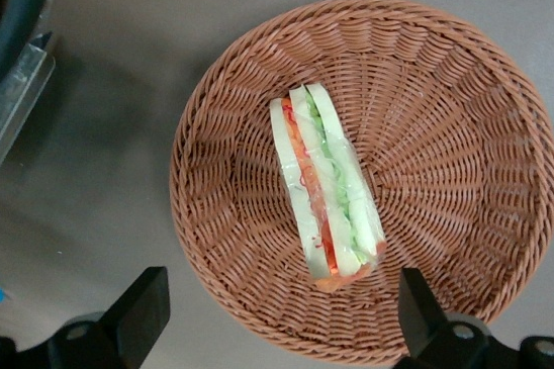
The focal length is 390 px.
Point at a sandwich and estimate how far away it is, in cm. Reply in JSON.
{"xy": [328, 197], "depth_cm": 25.1}
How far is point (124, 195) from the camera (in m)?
0.37
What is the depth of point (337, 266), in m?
0.23
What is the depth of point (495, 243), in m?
0.32
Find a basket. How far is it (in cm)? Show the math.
Location: (465, 153)
Edge pixels: (185, 253), (541, 102)
Apparent size = sqrt((541 - 185)**2 + (253 - 102)**2) = 387 px
Actual size ~ 29.1 cm
Distance from the camera = focal length * actual size / apparent size = 390 * 29.1 / 387 = 29.3 cm
